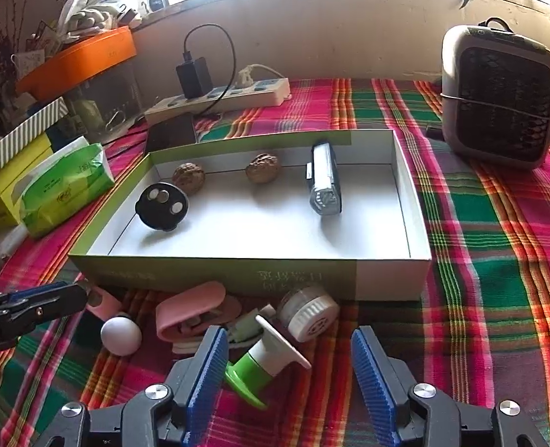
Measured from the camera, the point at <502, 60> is 172 millimetres away.
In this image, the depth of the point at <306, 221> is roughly 217 millimetres.
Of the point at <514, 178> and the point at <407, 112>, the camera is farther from the point at <407, 112>.
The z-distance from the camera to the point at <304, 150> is 262 millimetres.
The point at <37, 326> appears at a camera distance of 191 millimetres.
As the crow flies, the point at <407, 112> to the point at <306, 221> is 248 millimetres.
